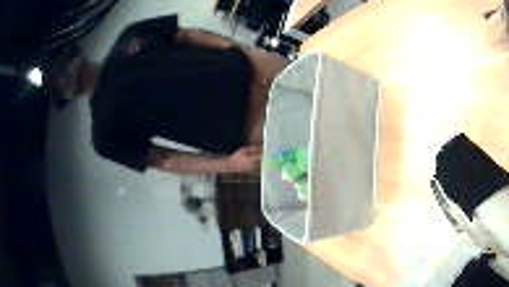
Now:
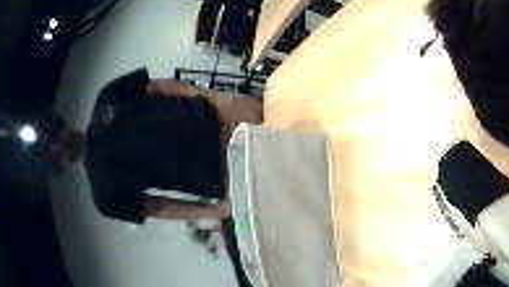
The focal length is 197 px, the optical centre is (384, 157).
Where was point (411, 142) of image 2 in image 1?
[466, 83]
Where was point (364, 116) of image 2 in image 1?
[422, 65]
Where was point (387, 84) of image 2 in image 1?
[447, 42]
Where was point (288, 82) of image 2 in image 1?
[333, 41]
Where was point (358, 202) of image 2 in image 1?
[407, 138]
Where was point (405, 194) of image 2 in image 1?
[458, 125]
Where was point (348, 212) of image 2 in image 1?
[393, 149]
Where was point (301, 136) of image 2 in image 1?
[361, 75]
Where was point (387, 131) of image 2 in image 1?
[444, 76]
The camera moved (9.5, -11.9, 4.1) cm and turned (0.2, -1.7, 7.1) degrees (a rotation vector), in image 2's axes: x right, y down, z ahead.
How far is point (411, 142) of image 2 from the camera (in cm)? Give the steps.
Match in image 1: (466, 83)
Lens distortion: too large to triangulate
Depth: about 26.2 cm
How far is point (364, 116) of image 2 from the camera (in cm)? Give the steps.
Match in image 1: (422, 65)
Lens distortion: too large to triangulate
Depth: about 31.8 cm
